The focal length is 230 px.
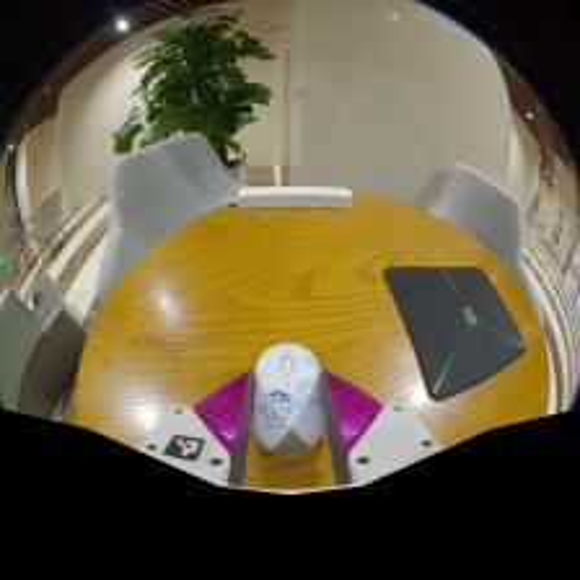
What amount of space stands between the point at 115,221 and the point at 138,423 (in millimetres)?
866

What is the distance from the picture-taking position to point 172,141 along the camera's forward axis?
0.73 metres

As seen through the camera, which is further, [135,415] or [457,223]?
[457,223]

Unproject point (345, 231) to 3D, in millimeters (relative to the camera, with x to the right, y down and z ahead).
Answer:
(97, -101, 383)

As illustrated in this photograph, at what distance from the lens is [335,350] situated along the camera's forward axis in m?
0.23

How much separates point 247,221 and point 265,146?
2985mm

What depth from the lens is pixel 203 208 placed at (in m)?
0.92

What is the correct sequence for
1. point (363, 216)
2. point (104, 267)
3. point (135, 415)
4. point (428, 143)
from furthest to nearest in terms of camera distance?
point (428, 143), point (104, 267), point (363, 216), point (135, 415)

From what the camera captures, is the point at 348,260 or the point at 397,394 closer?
the point at 397,394

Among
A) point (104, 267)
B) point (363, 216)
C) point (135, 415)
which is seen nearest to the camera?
point (135, 415)

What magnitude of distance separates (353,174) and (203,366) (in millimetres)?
916

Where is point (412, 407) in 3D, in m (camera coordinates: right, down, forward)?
(0.122, 0.118, 0.178)

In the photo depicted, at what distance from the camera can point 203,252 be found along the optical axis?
1.118 feet

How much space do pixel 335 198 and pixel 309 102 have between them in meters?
0.53

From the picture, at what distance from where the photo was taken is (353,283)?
0.968ft

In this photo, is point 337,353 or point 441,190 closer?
point 337,353

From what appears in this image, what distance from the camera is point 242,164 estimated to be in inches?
59.92

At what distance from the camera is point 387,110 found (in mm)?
623

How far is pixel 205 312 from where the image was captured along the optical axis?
26.0 cm

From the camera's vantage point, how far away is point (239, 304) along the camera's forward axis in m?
0.27

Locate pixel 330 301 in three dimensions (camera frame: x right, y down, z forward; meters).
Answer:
(0.048, 0.015, 0.274)

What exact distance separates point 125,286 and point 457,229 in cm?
70.4

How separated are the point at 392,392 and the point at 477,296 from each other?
241 millimetres
